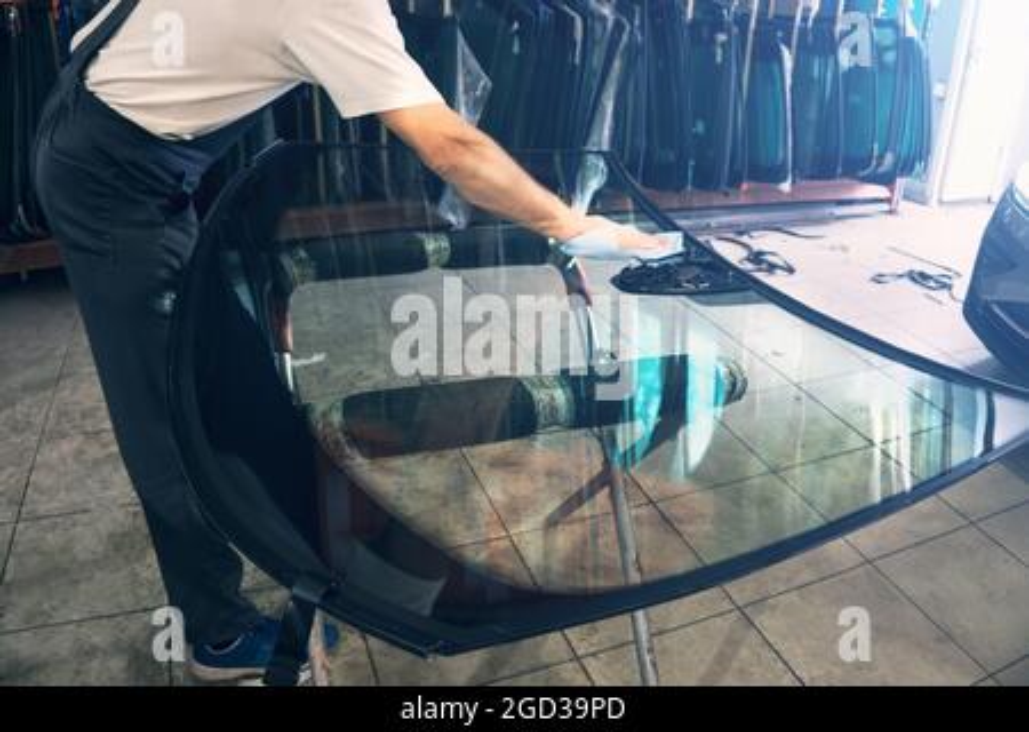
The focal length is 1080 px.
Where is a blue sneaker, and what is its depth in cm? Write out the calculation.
Location: (245, 655)
Opposite edges: (190, 669), (337, 630)
Span in the image = √((337 - 190)² + (669 - 630)²) = 152 px
True span ≈ 27.0 cm
Distance from the camera = focal length × true span / span in the image = 1080 × 27.0 / 152 = 191.8 cm
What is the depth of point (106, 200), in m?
1.65
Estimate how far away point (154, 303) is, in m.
1.69
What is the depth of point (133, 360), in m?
1.71
